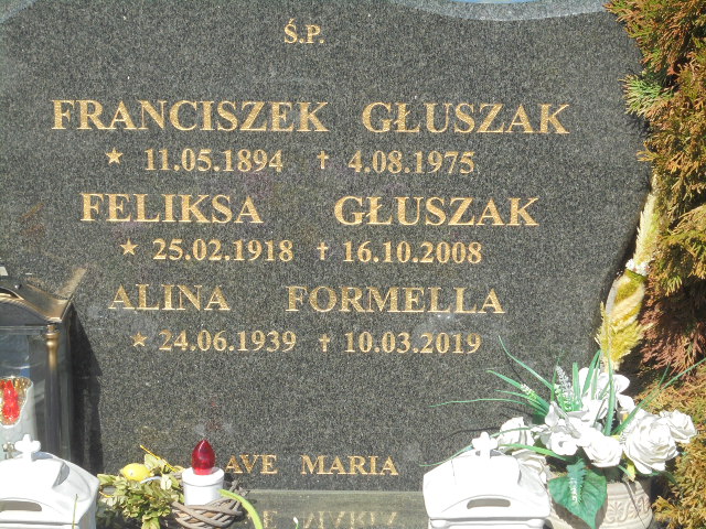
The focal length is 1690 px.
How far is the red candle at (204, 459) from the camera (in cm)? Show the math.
Opposite edges: (203, 439), (203, 475)
True size ≈ 4.8 cm
Apparent size = 475 - 439 = 36 px
Depth = focal length · true size / apparent size = 1690 · 4.8 / 36 = 225.3 cm
